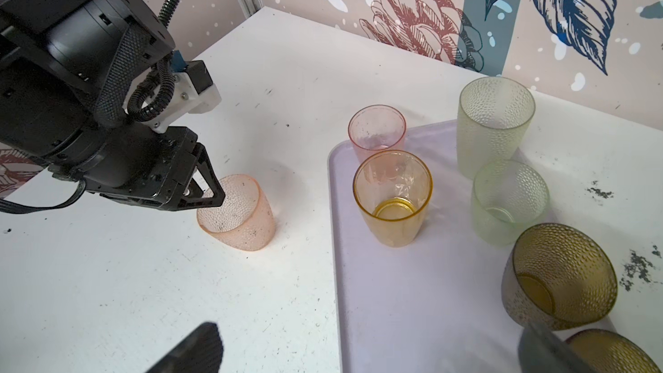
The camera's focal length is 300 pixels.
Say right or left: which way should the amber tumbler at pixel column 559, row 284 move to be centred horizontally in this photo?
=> left
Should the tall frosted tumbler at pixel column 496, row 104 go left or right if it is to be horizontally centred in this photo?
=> left
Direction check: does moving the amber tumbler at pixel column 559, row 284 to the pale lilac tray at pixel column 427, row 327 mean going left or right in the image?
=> left
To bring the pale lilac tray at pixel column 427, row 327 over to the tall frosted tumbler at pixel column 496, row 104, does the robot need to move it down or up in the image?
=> up
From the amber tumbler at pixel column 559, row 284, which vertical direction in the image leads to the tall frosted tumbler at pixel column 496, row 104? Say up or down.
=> up
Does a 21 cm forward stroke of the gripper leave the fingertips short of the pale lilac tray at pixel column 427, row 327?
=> no
